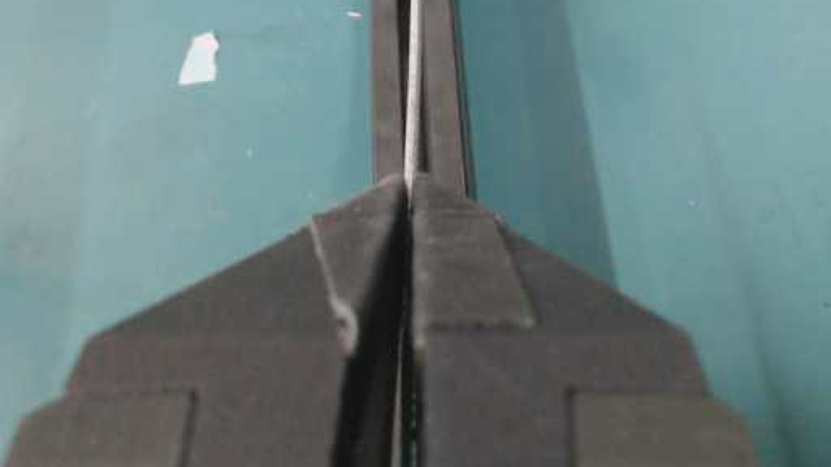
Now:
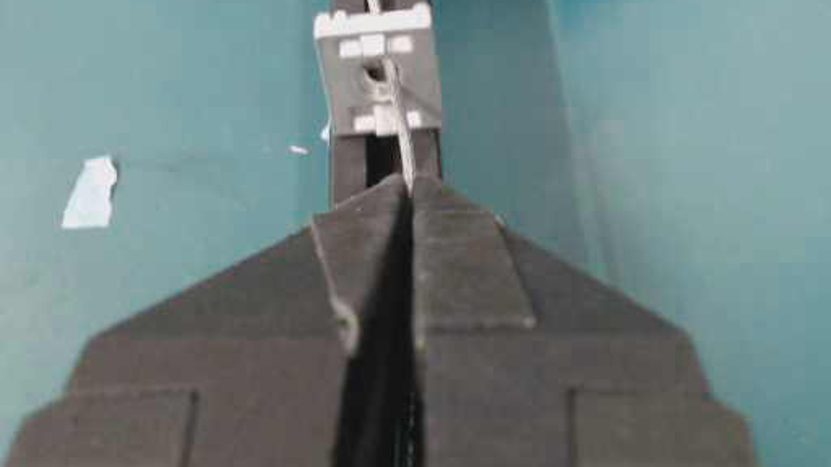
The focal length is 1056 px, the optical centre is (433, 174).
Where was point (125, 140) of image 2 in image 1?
[222, 20]
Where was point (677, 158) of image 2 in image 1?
out of view
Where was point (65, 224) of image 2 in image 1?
[181, 82]
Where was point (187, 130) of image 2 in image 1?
[268, 9]
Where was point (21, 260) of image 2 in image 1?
[151, 109]
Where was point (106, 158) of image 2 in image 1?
[209, 34]
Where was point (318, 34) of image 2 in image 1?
out of view
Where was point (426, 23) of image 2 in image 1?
out of view
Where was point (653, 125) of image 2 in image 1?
out of view
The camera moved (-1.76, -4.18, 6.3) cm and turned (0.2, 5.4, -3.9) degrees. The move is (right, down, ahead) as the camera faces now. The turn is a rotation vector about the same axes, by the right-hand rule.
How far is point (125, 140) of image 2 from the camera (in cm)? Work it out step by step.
Match in image 1: (222, 20)
Lens distortion: small
With the camera's turn undone = (222, 20) rotated by (-0.2, -5.4, 3.9) degrees = (128, 2)
Disparity in y = 2 − 140 = -138 px
Pixels from centre = 2 − 174 = -172 px
Depth = (focal length × move down − pixels from centre × move ahead) / disparity = (1056 × (-4.18) − (-172) × 6.3) / (-138) = (-4414.08 − (-1083.6)) / (-138) = -3330.48 / (-138) = 24.1 cm
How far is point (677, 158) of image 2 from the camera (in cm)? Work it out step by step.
Match in image 1: out of view, so can't triangulate
Depth by eye ≈ 22.6 cm
